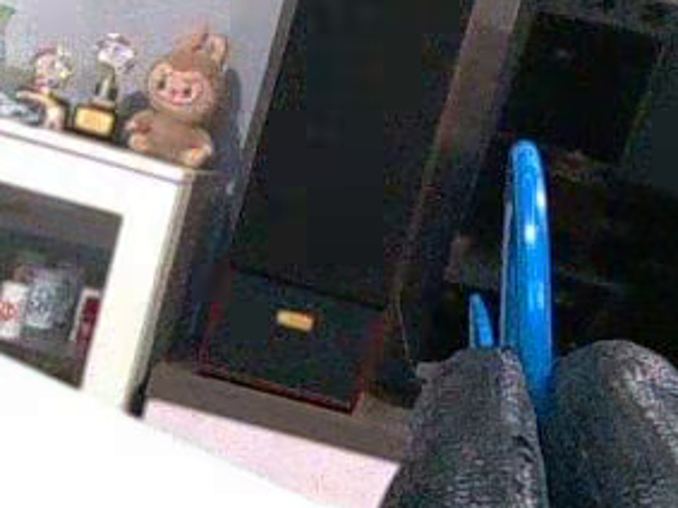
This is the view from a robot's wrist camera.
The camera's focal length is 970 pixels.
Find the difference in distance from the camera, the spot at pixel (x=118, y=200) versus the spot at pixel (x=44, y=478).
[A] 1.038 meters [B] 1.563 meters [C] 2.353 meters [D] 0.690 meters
[D] 0.690 meters
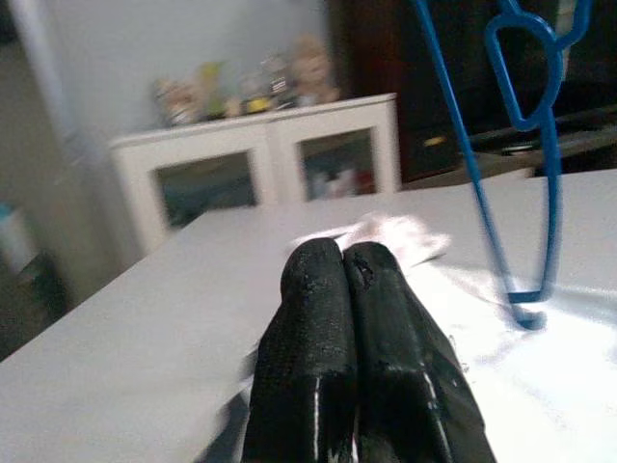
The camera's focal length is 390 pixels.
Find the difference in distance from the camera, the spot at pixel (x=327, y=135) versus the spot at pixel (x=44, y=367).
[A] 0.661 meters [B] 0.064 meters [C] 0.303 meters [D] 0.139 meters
[A] 0.661 meters
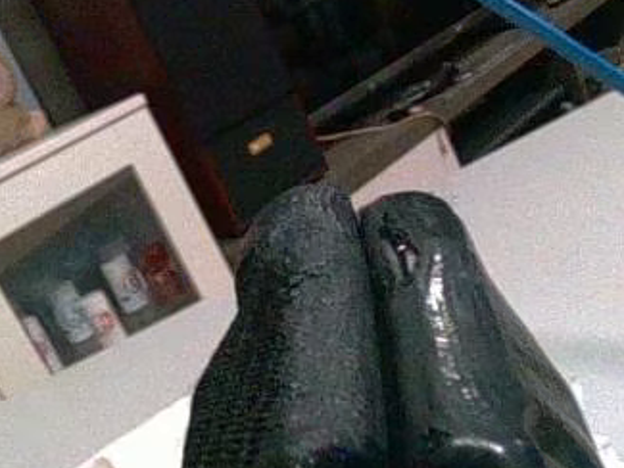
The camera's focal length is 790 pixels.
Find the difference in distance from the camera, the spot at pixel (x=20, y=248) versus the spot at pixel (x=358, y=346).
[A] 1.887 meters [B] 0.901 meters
[B] 0.901 meters
